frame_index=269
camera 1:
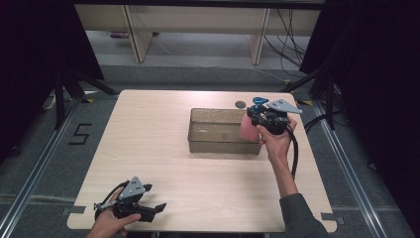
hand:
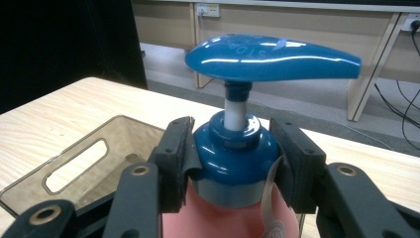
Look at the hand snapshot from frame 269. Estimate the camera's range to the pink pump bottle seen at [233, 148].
7 cm.
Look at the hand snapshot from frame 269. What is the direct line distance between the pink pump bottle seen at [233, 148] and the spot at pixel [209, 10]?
161 cm.
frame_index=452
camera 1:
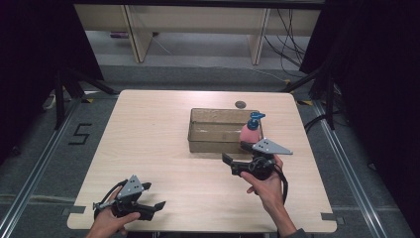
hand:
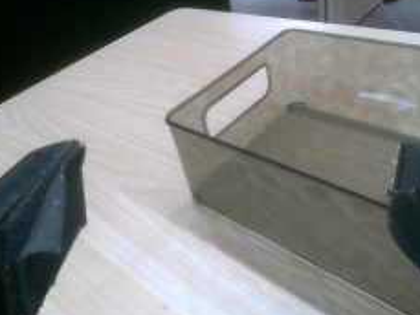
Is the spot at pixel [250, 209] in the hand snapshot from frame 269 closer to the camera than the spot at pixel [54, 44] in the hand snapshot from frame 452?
Yes.
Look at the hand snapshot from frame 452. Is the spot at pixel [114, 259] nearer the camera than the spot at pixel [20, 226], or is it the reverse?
The spot at pixel [20, 226].
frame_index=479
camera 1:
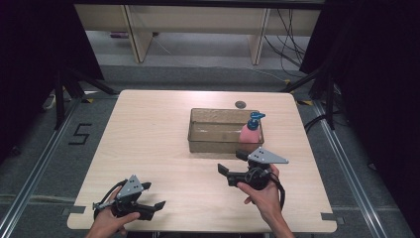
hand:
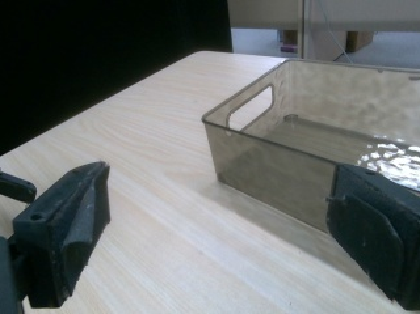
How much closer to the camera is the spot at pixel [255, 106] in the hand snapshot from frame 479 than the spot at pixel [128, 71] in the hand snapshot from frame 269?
109 cm.
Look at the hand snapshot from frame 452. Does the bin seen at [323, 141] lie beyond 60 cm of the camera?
No.
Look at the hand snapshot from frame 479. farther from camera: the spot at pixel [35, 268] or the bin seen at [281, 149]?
The bin seen at [281, 149].
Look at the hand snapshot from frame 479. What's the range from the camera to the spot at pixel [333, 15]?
156 cm.
